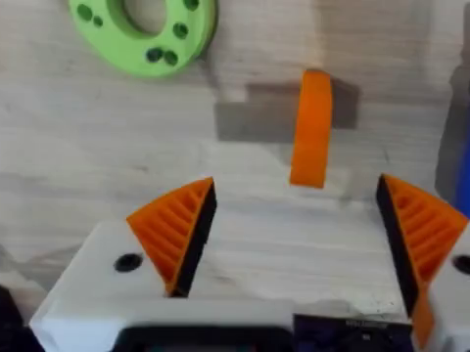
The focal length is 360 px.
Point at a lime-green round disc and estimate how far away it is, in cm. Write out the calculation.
Pixel: (151, 55)
Edges: (86, 38), (211, 38)
Span in the image = 211 - 86 = 125 px
Physical span: about 8.0 cm
Depth = focal length * physical span / span in the image = 360 * 8.0 / 125 = 23.0 cm
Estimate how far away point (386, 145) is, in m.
0.28
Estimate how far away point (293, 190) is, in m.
0.31
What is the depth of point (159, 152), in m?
0.29
